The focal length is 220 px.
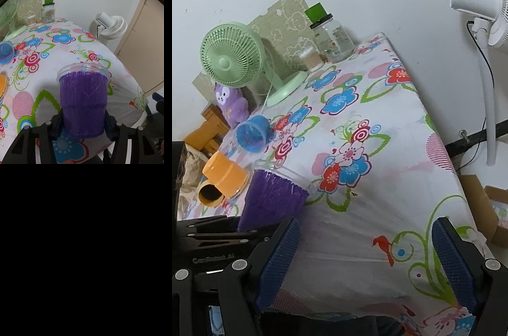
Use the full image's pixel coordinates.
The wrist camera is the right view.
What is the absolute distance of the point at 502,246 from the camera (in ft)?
2.005

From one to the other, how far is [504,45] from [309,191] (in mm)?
600

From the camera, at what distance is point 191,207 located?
0.550 m

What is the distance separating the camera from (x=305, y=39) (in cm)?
65.7

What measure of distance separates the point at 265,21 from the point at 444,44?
0.647 meters

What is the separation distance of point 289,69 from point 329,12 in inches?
10.12

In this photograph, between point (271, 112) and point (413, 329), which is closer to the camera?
point (413, 329)

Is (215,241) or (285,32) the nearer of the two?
(215,241)

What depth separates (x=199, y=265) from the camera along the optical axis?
12.0 centimetres

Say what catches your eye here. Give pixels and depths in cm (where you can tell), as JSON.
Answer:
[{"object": "purple cup", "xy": [273, 196], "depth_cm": 20.6}, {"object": "white floor fan", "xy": [505, 11], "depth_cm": 31.7}, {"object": "glass jar", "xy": [333, 37]}, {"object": "purple plush toy", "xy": [231, 103], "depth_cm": 73.5}, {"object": "cotton-swab tub", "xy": [311, 58], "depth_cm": 63.7}, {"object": "green desk fan", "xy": [231, 55], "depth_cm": 49.2}]

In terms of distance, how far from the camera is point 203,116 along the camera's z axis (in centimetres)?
88.3

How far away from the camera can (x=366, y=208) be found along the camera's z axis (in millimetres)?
199

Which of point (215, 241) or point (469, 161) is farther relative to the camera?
point (469, 161)

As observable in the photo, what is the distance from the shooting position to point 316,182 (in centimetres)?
26.8

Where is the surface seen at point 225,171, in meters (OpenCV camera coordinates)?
(-0.208, 0.007, 0.354)

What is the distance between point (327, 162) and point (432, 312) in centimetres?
21.1

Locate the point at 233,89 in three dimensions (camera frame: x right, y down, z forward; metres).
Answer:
(-0.415, -0.292, 0.722)

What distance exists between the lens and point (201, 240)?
0.157m
